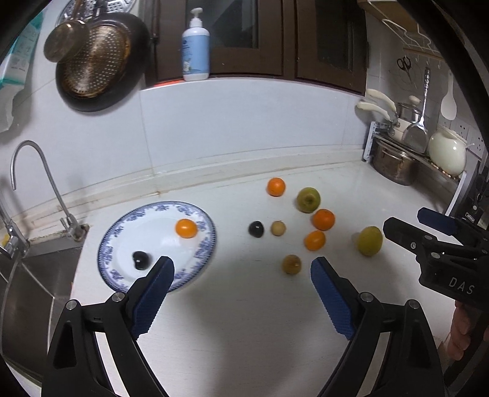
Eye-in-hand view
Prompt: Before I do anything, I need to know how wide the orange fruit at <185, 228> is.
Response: about 3.7 centimeters

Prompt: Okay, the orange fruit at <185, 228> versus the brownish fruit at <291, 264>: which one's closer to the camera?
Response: the brownish fruit

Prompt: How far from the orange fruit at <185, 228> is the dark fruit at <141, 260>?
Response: about 9.0 centimeters

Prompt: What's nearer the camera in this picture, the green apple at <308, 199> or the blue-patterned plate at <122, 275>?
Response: the blue-patterned plate

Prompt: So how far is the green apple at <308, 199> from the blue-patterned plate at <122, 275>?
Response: about 34.8 centimeters

